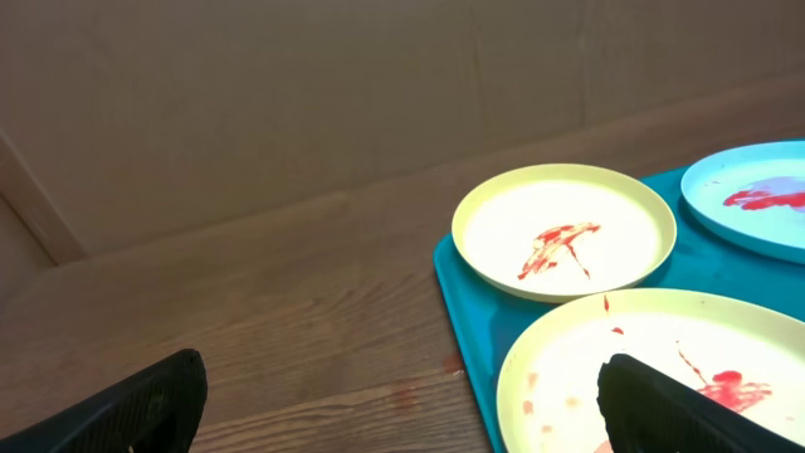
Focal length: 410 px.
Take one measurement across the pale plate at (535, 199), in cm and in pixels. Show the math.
True span ~ 18.0 cm
Edge pixels: (462, 254), (666, 205)
Span in the image = sqrt((666 - 462)**2 + (254 - 205)**2) = 210 px
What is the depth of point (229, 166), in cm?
60.2
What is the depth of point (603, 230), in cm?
36.3
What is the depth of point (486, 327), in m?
0.314
